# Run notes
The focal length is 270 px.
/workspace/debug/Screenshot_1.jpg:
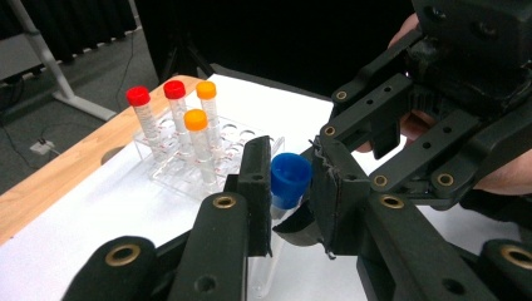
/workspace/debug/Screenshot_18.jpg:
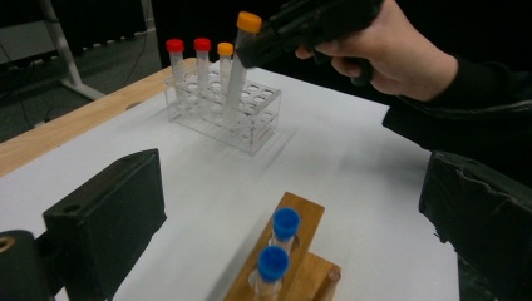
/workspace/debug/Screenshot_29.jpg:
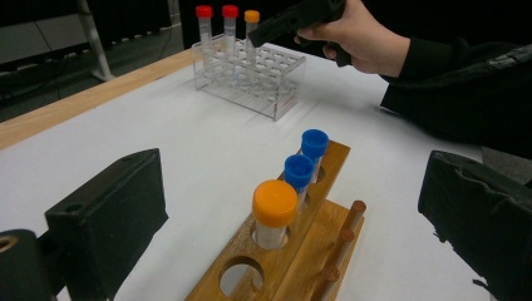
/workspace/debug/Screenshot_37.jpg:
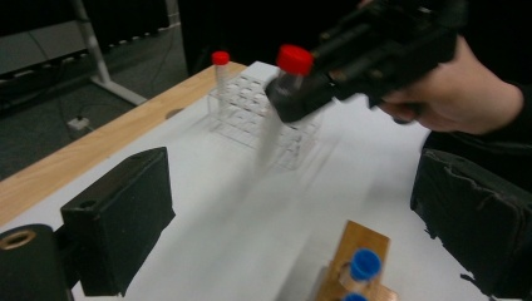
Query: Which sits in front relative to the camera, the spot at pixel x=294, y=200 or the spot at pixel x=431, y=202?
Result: The spot at pixel x=431, y=202
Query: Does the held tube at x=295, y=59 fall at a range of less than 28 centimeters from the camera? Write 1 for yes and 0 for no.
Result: 1
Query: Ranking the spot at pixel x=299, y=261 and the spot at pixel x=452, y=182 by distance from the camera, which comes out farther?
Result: The spot at pixel x=299, y=261
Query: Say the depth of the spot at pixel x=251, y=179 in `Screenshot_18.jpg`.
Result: Approximately 35.4 centimeters
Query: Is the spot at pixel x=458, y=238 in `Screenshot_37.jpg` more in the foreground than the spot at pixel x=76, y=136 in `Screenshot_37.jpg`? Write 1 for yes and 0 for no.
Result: 1
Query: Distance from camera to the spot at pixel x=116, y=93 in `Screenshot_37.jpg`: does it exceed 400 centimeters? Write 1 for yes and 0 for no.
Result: 0
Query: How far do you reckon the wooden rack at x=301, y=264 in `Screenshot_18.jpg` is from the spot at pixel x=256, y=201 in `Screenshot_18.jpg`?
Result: Approximately 15.0 centimeters
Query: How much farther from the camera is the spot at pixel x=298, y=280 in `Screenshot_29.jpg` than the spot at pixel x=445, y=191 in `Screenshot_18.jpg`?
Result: 13.0 centimeters
